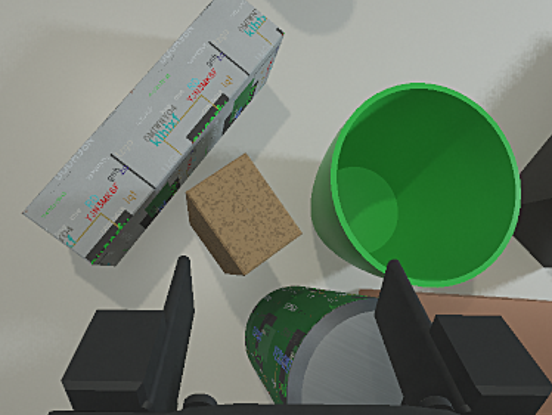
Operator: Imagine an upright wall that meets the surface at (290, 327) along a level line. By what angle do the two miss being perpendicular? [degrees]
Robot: 90
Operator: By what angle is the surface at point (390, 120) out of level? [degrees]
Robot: 81
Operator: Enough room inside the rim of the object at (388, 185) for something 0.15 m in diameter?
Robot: No
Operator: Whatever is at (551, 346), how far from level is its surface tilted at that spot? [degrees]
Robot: 0
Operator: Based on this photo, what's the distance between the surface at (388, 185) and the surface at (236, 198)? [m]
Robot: 0.16
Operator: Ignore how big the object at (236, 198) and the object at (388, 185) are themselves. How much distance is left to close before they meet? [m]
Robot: 0.02
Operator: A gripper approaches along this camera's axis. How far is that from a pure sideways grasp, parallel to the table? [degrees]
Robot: 75
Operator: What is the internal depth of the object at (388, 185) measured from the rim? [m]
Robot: 0.08
